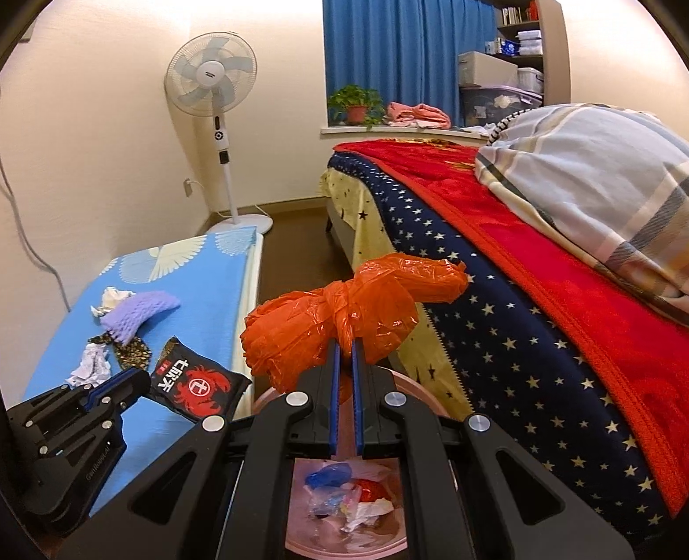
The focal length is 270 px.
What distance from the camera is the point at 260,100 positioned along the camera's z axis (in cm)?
120.9

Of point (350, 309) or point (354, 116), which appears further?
point (354, 116)

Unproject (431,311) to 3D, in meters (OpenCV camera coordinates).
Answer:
(0.109, 0.040, 0.328)

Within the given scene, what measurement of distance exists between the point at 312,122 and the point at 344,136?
0.693 feet

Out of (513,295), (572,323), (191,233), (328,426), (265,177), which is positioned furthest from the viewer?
(265,177)

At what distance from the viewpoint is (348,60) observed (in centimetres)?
162.4

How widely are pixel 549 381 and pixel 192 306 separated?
471mm

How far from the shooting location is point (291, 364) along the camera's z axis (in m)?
0.127

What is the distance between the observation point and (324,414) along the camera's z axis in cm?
7.6

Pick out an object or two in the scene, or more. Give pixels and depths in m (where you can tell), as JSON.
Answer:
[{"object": "crumpled orange plastic bag", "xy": [345, 318], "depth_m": 0.124}, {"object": "pink bin", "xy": [266, 397]}, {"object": "bed", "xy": [499, 274], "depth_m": 0.231}]

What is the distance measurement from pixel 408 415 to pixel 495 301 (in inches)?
7.42

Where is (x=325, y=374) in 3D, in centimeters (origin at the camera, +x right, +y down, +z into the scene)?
(-0.7, 3.4, 9.4)

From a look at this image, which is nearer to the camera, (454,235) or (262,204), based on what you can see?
(454,235)

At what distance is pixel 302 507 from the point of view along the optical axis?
35.8 cm

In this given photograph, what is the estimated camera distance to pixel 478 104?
1739mm

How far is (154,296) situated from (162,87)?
1093 mm

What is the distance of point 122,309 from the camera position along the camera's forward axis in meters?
0.312

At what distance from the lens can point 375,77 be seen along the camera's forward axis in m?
1.742
